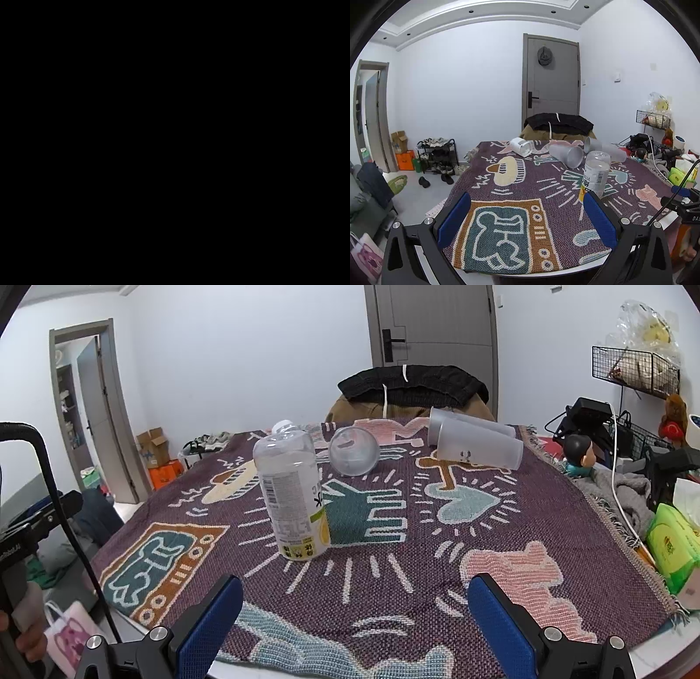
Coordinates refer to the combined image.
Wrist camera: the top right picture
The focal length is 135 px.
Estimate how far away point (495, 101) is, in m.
1.720
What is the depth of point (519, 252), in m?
0.184
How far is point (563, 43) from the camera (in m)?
1.490
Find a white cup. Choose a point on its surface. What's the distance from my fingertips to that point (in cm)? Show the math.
Where the fingertips would meet: pixel (525, 187), depth ≈ 13.1 cm
White cup: pixel (522, 145), depth ≈ 56.2 cm
Ahead = object depth - fingertip depth = 56.2 - 13.1 = 43.1 cm
Right of the fingertips ≈ -1.7 cm
Down from the fingertips ≈ -6.2 cm
Straight-line distance = sqrt(ahead^2 + right^2 + down^2) = sqrt(43.1^2 + (-1.7)^2 + (-6.2)^2) = 43.6 cm
